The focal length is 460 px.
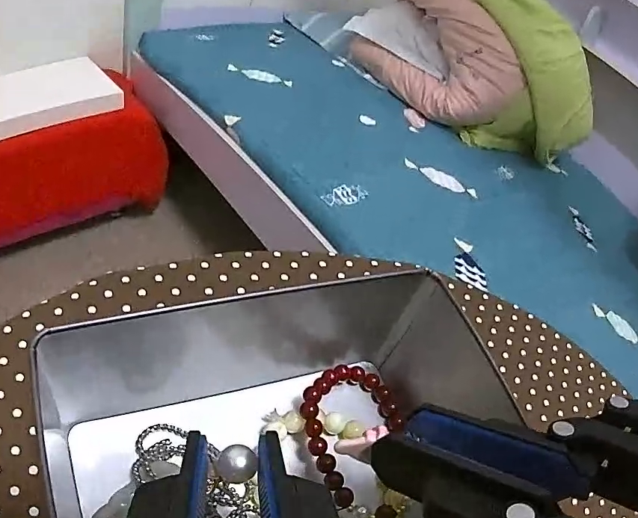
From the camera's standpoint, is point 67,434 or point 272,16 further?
point 272,16

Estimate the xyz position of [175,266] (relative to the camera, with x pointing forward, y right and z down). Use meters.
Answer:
(0.225, -0.072, 0.003)

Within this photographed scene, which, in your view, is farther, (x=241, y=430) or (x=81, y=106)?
(x=81, y=106)

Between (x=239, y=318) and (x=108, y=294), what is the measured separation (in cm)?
9.5

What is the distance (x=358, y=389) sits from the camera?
204mm

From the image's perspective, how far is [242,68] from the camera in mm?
1106

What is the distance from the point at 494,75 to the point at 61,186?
1100 mm

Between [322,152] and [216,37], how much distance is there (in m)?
0.624

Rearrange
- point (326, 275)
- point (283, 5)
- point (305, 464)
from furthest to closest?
1. point (283, 5)
2. point (326, 275)
3. point (305, 464)

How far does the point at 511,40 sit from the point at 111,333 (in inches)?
48.01

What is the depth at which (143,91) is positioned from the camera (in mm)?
1160

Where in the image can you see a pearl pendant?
[238,463]

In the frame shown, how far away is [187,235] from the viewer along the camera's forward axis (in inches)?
48.83

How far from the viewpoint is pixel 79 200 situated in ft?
3.404

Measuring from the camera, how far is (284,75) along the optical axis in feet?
3.708

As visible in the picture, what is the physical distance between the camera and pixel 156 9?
113.0 centimetres

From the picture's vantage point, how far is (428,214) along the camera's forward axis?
85.2 centimetres

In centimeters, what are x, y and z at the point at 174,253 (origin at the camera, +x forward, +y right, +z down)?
(118.4, -38.1, -2.1)
